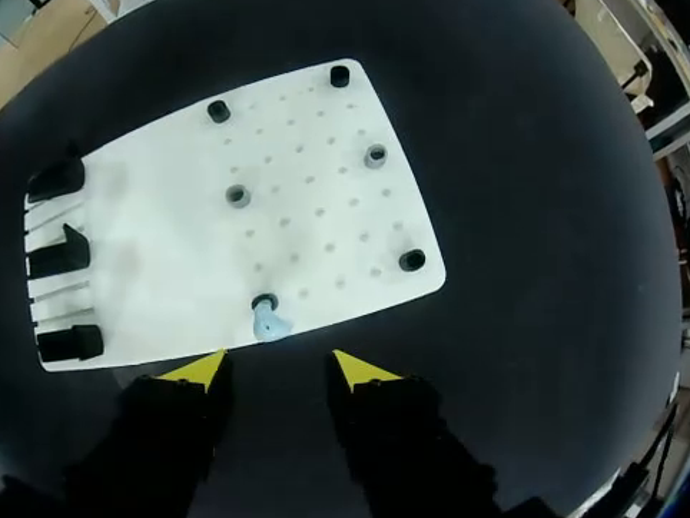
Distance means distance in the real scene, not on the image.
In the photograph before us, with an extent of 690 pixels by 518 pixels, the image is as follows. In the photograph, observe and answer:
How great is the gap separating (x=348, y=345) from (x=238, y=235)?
0.282 feet

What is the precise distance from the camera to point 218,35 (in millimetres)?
178

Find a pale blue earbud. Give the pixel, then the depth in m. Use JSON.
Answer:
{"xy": [268, 322], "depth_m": 0.127}

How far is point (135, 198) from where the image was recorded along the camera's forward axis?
155 millimetres

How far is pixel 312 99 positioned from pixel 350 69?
37 millimetres

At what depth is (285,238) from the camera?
16.0cm

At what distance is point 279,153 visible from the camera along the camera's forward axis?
0.164m

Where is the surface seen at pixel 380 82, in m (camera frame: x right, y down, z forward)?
(0.028, -0.119, 0.180)

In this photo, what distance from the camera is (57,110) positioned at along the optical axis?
0.161 meters

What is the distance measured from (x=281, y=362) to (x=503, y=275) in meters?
0.144

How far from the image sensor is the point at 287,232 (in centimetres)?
16.0

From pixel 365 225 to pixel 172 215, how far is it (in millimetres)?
112

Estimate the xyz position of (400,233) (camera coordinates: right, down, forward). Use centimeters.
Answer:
(3.1, -1.3, 16.5)

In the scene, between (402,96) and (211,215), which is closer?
(211,215)

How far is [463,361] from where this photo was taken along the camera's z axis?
16.8cm

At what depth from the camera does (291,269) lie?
15.8cm
